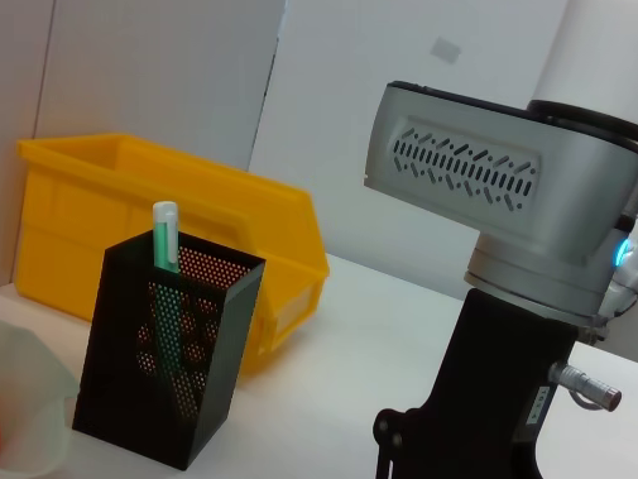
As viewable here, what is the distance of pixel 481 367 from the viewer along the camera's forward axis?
303mm

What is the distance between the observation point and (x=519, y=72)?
0.87 m

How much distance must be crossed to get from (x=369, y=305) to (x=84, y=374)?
40.4 cm

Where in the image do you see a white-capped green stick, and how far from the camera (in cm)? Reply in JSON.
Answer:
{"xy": [164, 230], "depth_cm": 45.3}

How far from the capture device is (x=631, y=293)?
6.525 feet

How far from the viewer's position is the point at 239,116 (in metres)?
0.91

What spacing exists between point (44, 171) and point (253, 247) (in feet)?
0.55

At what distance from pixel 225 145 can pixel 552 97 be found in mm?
640

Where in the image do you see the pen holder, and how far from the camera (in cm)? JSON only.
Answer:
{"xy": [164, 364], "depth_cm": 41.5}

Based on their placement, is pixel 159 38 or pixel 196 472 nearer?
pixel 196 472

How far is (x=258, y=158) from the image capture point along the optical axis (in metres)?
0.97

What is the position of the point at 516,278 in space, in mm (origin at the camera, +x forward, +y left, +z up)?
(291, -73, -15)

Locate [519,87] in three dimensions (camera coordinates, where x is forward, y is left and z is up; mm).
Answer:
(876, -224, 170)

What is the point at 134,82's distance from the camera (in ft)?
2.24

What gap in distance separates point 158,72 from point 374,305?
31.4 cm

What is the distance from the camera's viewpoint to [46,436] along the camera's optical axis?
33.8 cm

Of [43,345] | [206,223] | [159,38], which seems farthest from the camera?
[159,38]

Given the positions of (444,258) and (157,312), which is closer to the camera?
(157,312)

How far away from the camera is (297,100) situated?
3.093 ft
